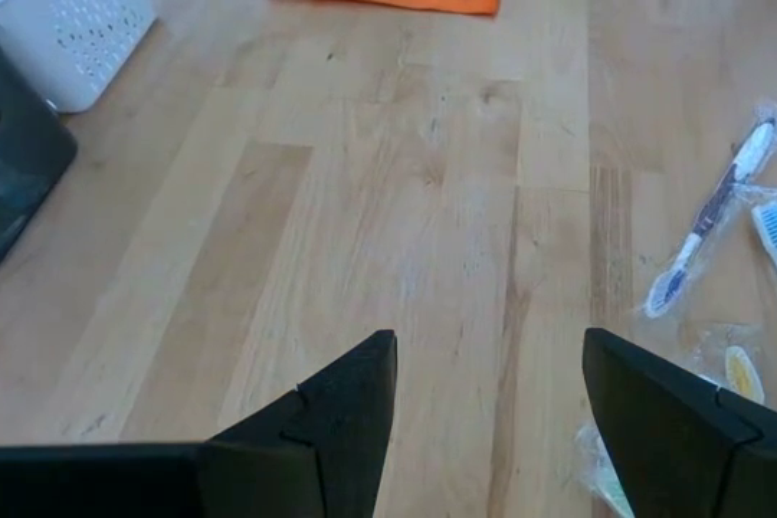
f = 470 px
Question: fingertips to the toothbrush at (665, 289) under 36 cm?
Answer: Yes.

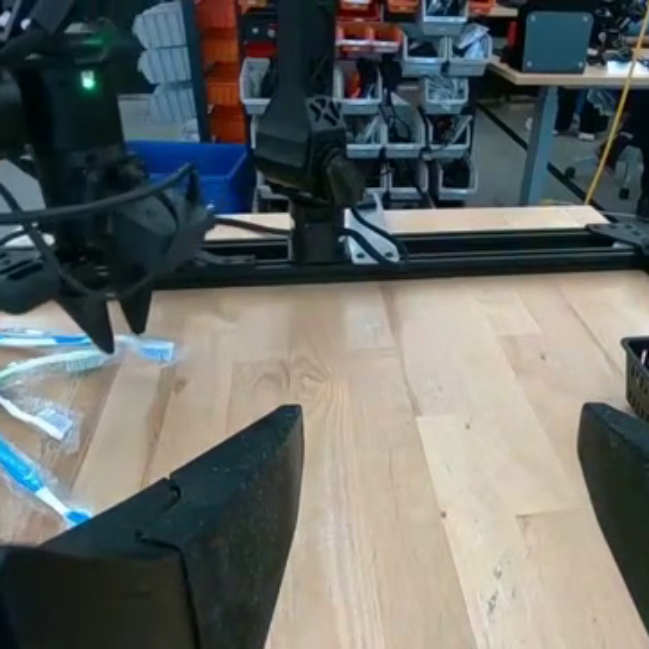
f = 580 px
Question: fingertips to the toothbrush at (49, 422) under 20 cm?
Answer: No.

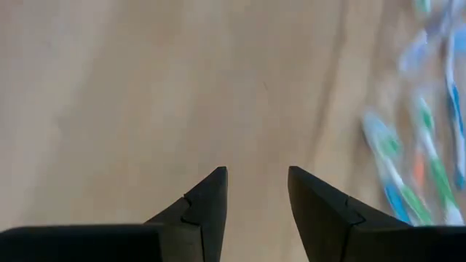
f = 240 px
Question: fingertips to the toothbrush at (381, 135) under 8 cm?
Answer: No.

